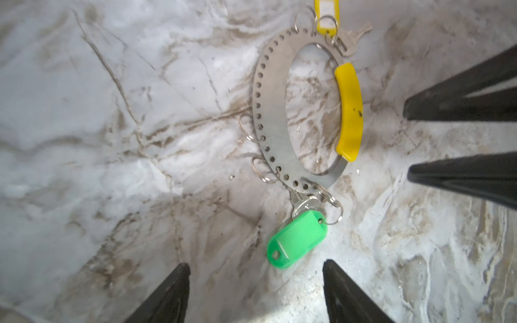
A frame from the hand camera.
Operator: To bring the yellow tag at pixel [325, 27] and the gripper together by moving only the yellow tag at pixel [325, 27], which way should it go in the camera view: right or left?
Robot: left
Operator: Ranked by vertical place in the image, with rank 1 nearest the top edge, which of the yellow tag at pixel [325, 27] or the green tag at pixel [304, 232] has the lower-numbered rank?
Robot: the yellow tag
